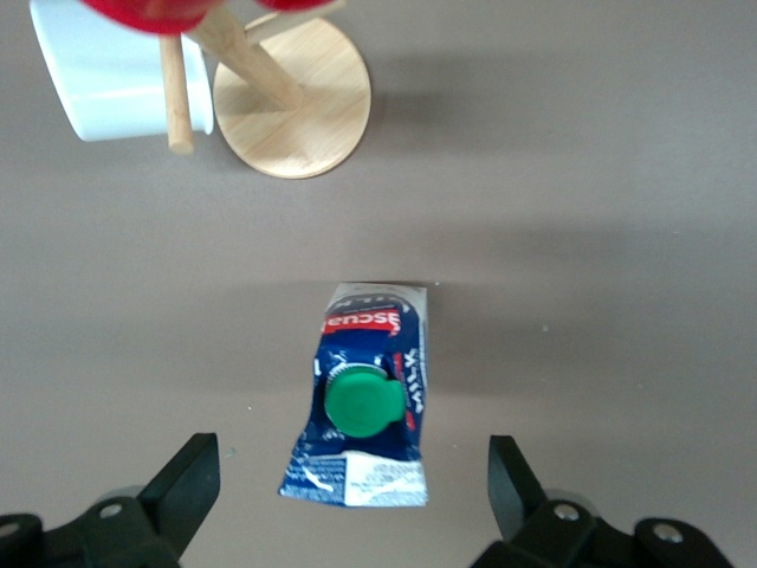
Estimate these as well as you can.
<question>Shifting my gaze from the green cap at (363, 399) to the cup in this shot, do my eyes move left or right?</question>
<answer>left</answer>
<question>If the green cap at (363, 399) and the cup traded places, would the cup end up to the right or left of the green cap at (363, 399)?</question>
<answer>right</answer>
